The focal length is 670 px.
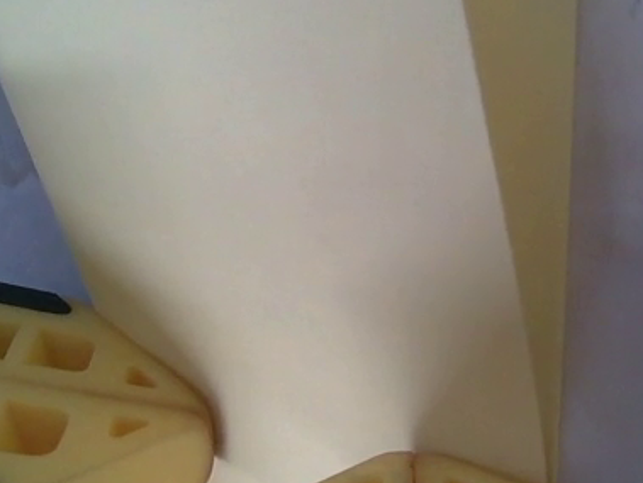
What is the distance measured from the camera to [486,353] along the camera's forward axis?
7.9 cm

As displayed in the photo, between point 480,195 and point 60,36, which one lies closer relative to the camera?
point 480,195

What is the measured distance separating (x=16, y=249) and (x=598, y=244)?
153 mm

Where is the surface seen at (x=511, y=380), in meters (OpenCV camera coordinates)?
(0.023, 0.017, 0.077)

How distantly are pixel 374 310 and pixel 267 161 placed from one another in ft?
0.081

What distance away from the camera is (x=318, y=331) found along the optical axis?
98 millimetres

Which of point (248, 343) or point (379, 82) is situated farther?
point (248, 343)

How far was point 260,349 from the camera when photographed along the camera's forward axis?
0.108 meters

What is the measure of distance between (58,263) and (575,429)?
0.127 meters

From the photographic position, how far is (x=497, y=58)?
68 mm

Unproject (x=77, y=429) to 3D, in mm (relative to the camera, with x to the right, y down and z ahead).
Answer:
(-39, 30, 112)

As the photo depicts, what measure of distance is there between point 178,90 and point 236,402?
0.179ft

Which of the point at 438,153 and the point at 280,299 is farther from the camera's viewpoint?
the point at 280,299

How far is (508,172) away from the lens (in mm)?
72

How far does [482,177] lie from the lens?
73 millimetres

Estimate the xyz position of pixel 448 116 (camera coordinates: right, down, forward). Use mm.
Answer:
(14, -14, 73)

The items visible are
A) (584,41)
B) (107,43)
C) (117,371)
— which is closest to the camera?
(584,41)

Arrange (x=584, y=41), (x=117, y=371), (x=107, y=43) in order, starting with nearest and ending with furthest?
(x=584, y=41)
(x=107, y=43)
(x=117, y=371)

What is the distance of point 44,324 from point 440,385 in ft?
0.264

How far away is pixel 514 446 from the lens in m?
0.080

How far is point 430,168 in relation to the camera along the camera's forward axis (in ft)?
0.253

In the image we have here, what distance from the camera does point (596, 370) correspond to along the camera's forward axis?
7.2cm

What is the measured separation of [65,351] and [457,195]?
8.8 cm
